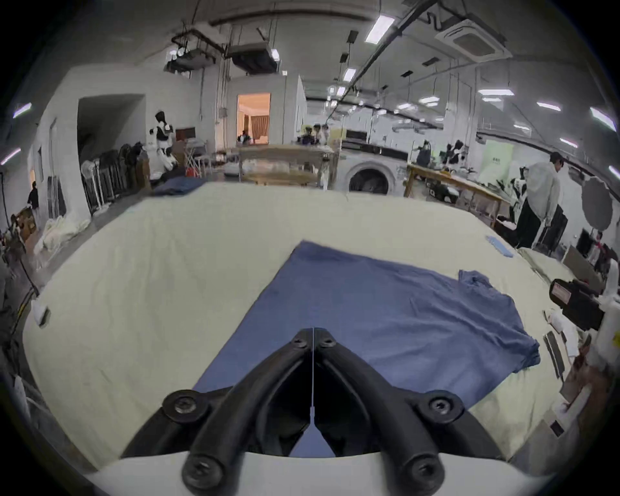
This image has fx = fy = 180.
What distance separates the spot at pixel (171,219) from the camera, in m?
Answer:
Its depth is about 0.499 m.
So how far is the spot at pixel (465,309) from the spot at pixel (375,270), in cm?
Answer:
Roughly 24.3 cm in a straight line.
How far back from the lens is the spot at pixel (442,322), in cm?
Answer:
Looks like 28.2 cm.
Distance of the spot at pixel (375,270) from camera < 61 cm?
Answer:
yes
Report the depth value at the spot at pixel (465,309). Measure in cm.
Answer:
Somewhere near 30.5 cm.
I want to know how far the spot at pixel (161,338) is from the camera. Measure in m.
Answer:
Maybe 0.200 m.
